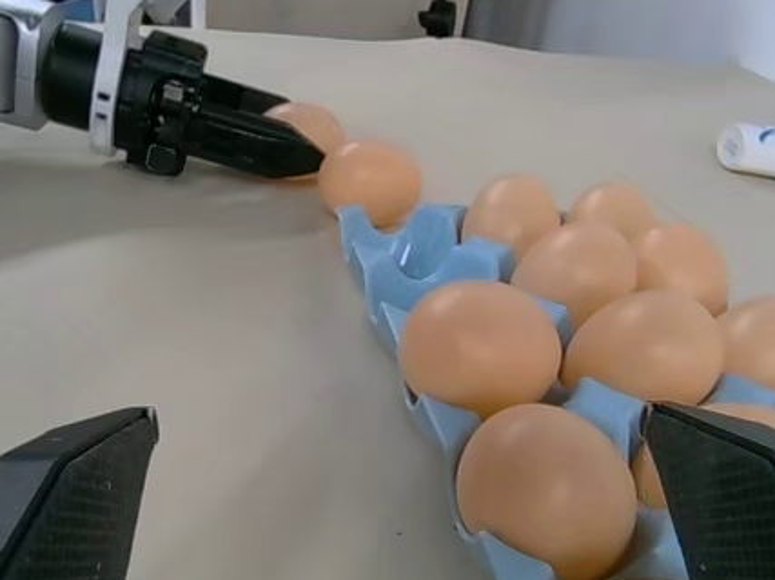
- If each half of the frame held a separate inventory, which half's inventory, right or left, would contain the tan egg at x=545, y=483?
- right
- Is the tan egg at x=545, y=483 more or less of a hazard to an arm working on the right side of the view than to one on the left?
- more
